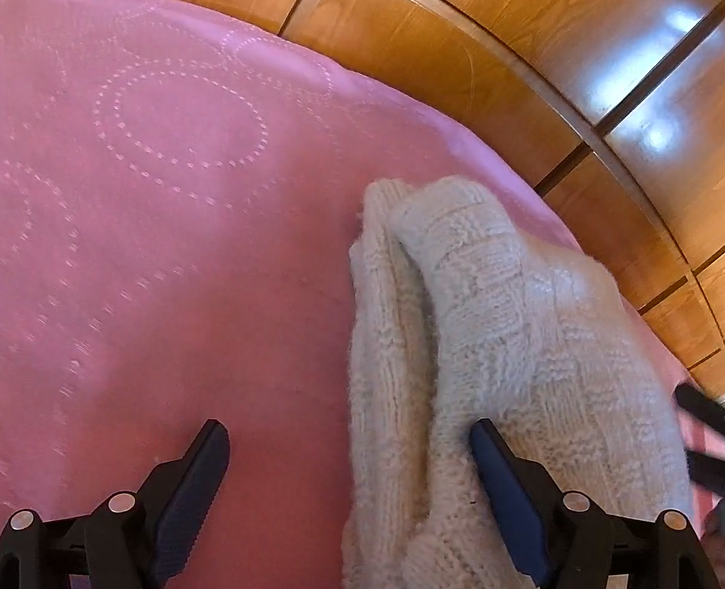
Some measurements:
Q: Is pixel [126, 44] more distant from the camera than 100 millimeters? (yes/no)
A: yes
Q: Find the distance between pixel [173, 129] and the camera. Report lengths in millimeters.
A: Roughly 158 millimeters from the viewpoint.
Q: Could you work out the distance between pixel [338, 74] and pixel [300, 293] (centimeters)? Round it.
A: About 29 centimeters.
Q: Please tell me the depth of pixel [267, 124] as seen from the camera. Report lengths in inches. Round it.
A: It's 8 inches away.
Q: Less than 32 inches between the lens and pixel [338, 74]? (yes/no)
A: yes
